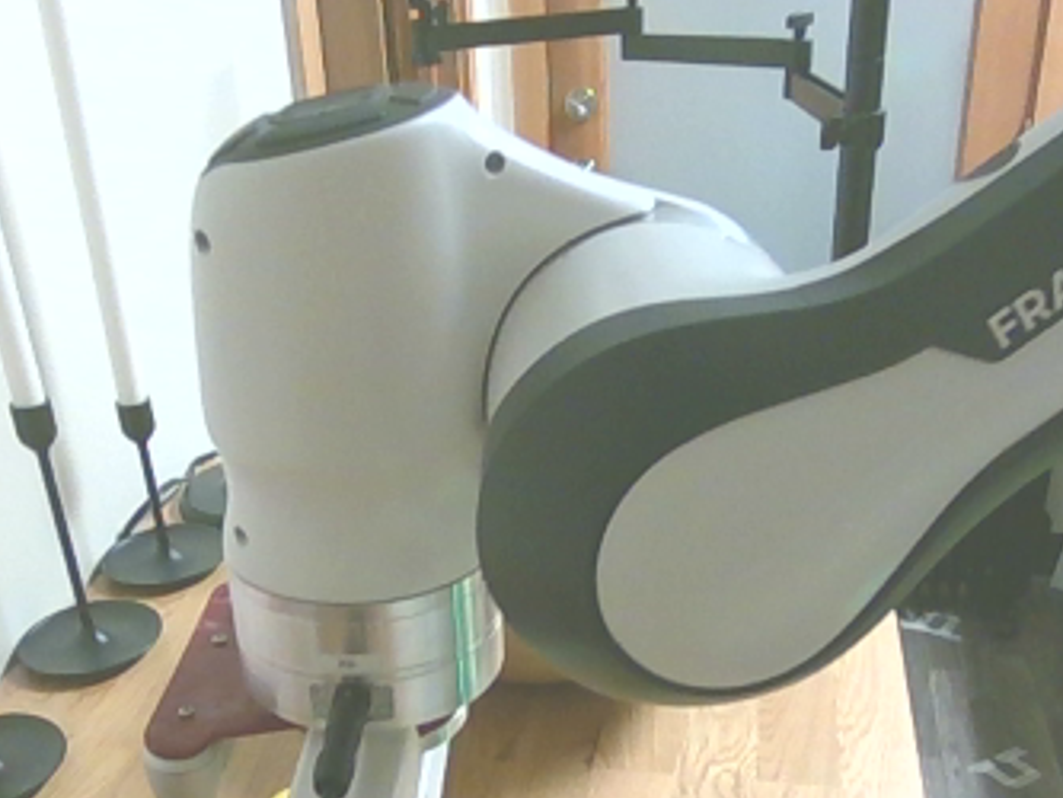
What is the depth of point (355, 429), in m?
0.340
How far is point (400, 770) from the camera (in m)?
0.379
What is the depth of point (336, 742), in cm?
36.2
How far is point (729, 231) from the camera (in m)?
0.351
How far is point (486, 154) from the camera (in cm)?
33.4
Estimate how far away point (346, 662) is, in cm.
37.8
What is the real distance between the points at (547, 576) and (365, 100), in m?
0.149
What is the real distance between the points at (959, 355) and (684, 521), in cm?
6.6
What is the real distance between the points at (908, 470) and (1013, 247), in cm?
4.9
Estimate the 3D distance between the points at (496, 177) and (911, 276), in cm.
12.1
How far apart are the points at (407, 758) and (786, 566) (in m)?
0.157
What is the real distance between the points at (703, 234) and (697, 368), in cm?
9.4
